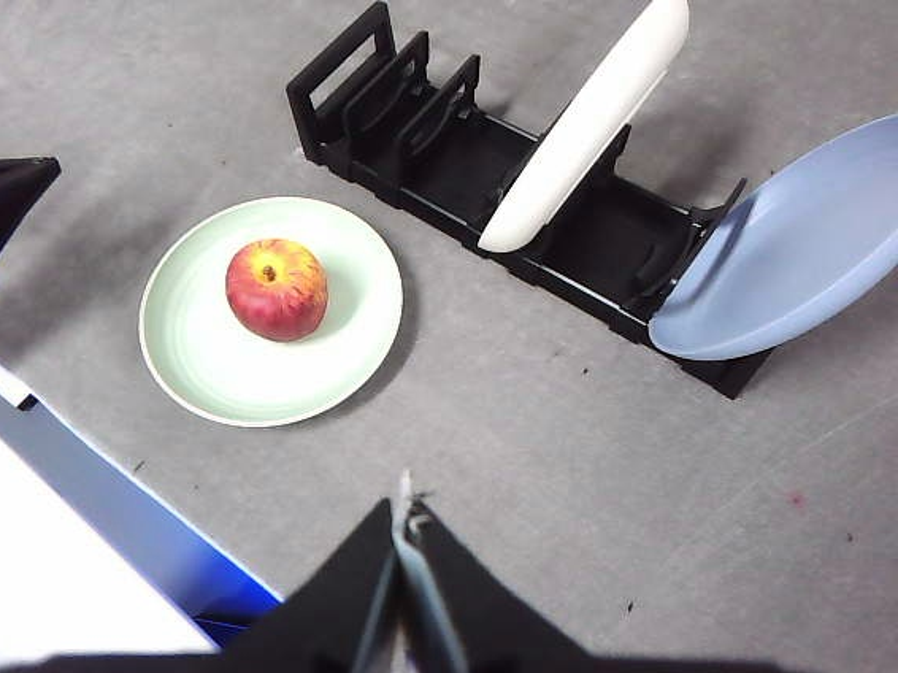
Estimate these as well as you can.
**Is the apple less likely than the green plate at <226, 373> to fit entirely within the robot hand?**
No.

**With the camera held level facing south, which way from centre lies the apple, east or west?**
East.

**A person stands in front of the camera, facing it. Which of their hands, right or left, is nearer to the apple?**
Right.

